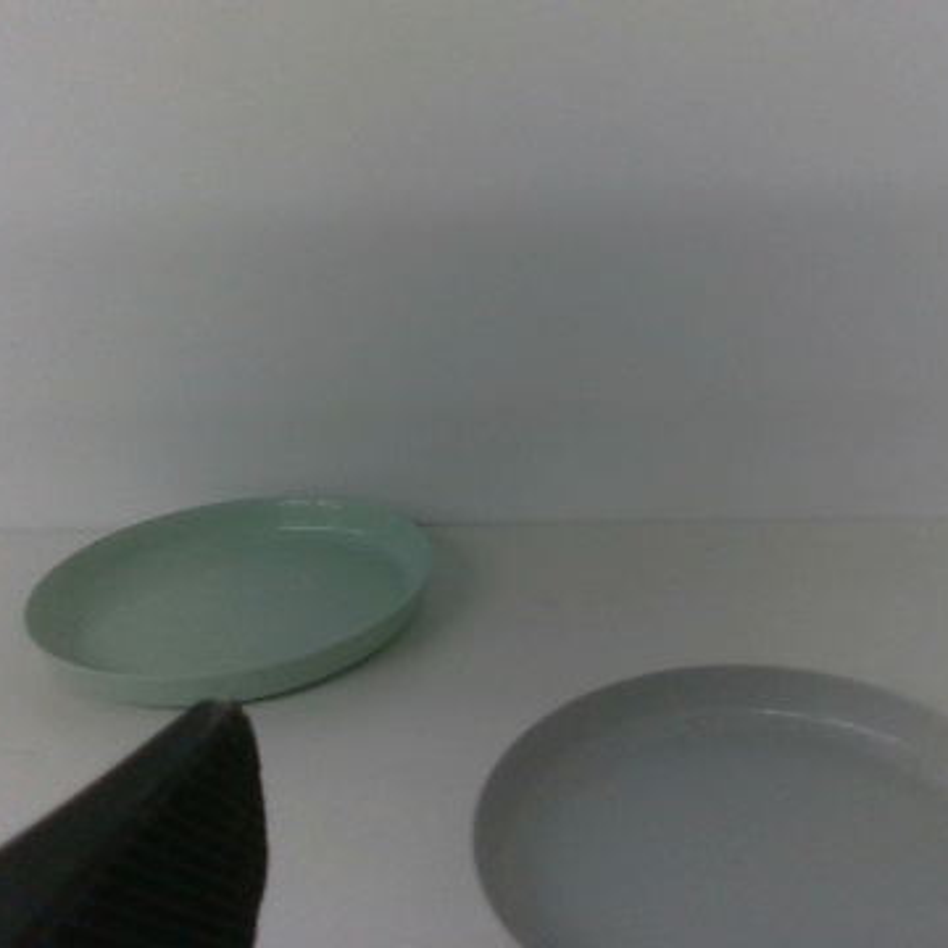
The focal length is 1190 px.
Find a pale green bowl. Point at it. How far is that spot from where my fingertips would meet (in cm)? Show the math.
Where the fingertips would meet: at (625, 788), depth ≈ 11.9 cm
Pale green bowl: at (227, 601), depth ≈ 57.3 cm
Ahead = object depth - fingertip depth = 57.3 - 11.9 = 45.4 cm
Right of the fingertips ≈ -16.6 cm
Down from the fingertips ≈ 3.1 cm
Straight-line distance = sqrt(ahead^2 + right^2 + down^2) = sqrt(45.4^2 + (-16.6)^2 + 3.1^2) = 48.4 cm
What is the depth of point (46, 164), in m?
0.606
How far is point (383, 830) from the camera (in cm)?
42.0
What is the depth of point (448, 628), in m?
0.552
